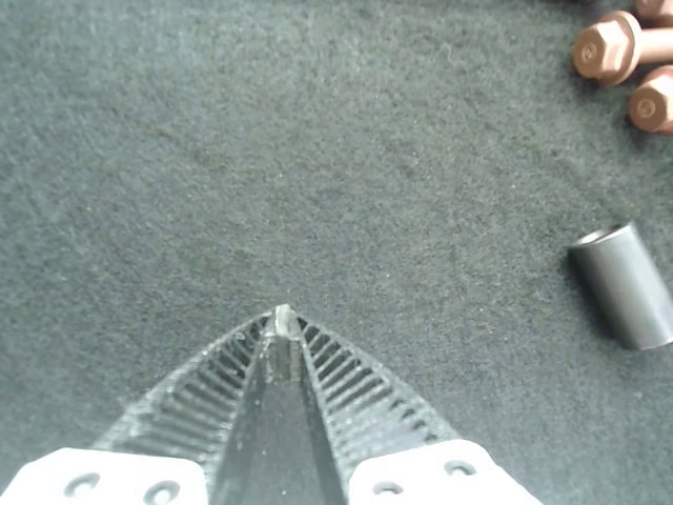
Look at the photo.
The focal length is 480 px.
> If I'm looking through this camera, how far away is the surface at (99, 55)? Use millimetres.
142 mm
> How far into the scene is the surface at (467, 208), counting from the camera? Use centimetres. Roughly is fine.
15 cm
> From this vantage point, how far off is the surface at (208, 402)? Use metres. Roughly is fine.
0.09 m
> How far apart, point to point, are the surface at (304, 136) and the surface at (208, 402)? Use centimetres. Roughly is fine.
8 cm
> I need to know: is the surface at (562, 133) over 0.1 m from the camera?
yes
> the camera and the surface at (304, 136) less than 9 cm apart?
no
